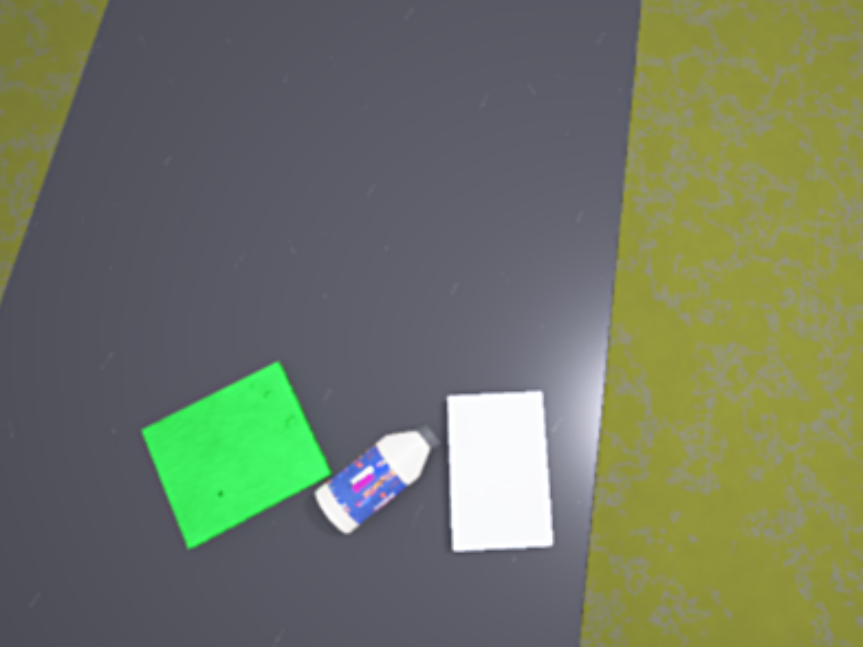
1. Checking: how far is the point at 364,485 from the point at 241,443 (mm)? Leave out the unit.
169
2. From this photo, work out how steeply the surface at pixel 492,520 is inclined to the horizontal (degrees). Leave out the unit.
0
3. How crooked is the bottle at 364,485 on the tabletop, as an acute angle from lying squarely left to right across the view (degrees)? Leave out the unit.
38
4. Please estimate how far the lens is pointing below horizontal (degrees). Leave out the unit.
73
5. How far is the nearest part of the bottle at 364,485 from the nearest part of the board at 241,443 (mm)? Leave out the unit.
13
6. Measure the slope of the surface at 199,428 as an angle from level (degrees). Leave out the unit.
0
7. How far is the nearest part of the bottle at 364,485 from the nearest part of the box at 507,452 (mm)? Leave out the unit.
11
